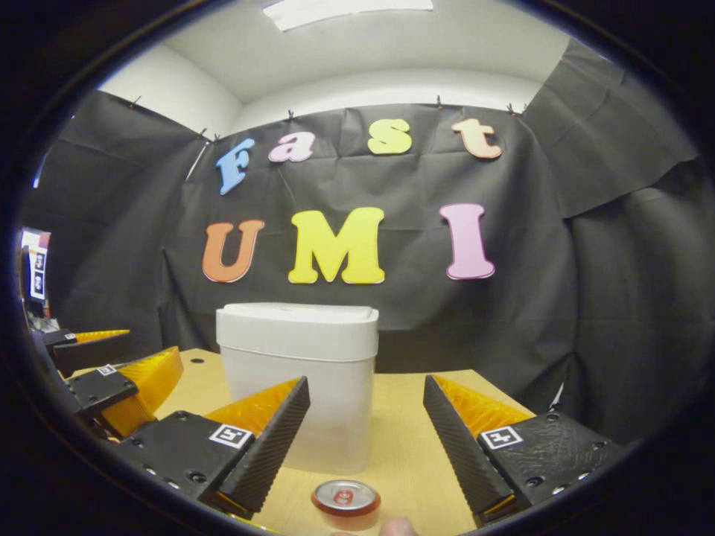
What distance is the surface at <332, 448> from the camera at? Round it. -> 8in
Work out which of the surface at <252, 122> and the surface at <395, 435> is closer to the camera. -> the surface at <395, 435>
Determine whether the surface at <271, 182> or the surface at <500, 240> is closer to the camera. -> the surface at <500, 240>
Looking at this photo, what's the depth of the surface at <246, 243>? Round it. -> 35in
Need depth of the surface at <221, 222> from the camera. Round it. -> 37in
